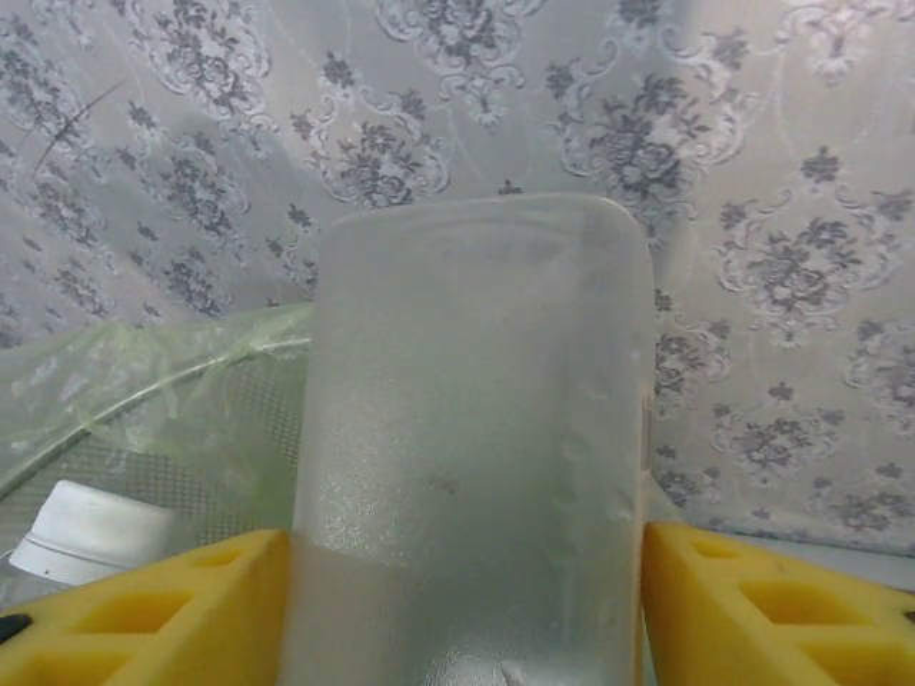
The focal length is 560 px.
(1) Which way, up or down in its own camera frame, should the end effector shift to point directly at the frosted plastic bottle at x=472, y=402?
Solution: up
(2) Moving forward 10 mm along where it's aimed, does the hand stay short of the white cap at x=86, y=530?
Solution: yes
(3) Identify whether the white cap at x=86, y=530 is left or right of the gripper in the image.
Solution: left
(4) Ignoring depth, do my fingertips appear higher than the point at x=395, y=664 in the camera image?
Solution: yes
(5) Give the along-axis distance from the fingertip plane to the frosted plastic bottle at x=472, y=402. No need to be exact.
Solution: about 8 mm
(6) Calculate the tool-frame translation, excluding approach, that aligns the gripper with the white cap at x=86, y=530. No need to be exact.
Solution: left 88 mm, down 23 mm
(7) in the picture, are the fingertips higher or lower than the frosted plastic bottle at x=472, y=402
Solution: lower
